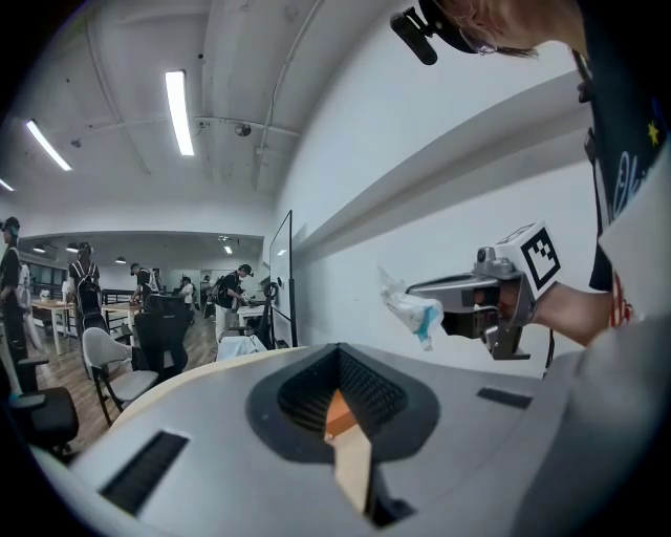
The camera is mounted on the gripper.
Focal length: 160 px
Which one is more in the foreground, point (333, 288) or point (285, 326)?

Point (333, 288).

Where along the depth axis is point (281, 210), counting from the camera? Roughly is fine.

8 ft.

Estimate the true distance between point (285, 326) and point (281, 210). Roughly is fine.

7 ft.

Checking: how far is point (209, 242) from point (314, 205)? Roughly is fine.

17 ft.

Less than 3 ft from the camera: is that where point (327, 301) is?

No.

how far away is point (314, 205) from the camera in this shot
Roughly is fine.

4 ft.

